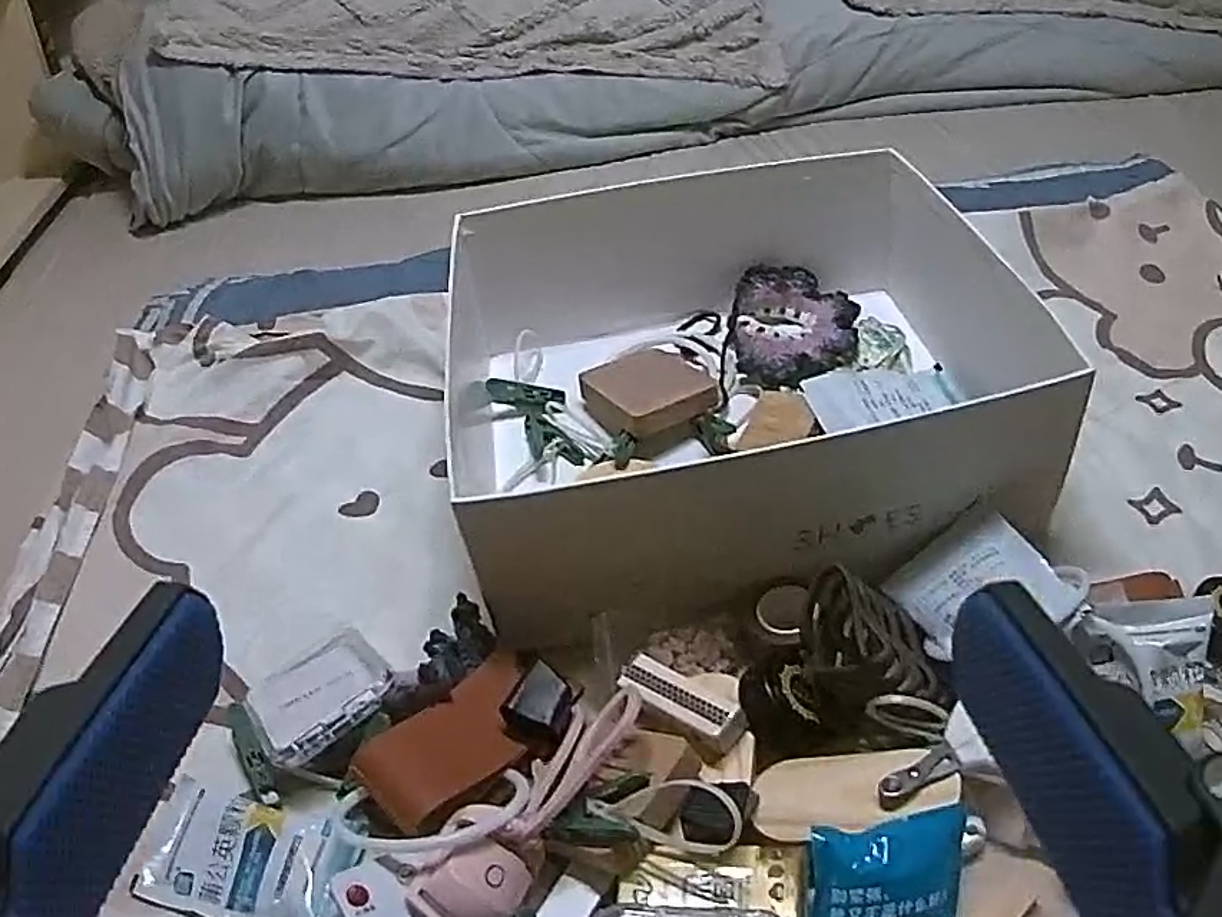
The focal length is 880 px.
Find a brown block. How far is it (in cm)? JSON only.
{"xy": [649, 396], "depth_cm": 53.1}
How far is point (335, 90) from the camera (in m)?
0.865
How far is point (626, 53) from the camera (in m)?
0.909
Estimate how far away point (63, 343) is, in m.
0.696
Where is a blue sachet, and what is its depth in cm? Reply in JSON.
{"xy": [883, 894], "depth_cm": 26.6}
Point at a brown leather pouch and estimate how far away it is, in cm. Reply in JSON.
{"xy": [446, 751], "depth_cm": 33.9}
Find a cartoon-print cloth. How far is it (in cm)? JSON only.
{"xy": [245, 493], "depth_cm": 52.9}
